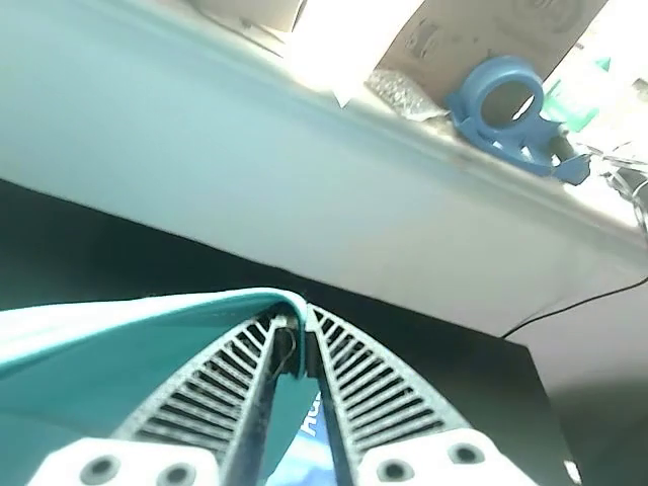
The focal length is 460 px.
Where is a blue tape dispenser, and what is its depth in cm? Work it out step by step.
Pixel: (530, 142)
Edge pixels: (476, 67), (544, 176)
Apparent span = √((544 - 476)² + (176 - 67)²) = 128 px
True span ≈ 15.1 cm
Depth = focal length × true span / apparent span = 460 × 15.1 / 128 = 54.3 cm
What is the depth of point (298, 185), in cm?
55.1
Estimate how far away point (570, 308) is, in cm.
70.0
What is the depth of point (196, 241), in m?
0.60
